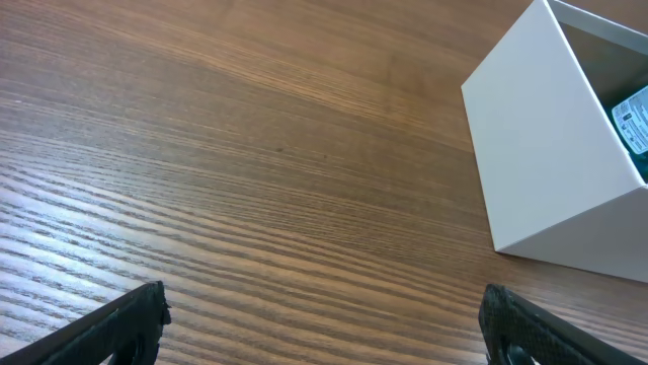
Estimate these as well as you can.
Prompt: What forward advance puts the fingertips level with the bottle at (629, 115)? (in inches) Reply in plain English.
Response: Only counting the approach direction, the bottle at (629, 115) is forward of the fingertip plane by 9.2 inches.

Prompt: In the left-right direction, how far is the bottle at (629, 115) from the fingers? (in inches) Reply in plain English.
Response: The side-to-side move that centers the gripper on the bottle at (629, 115) is 11.2 inches to the right.

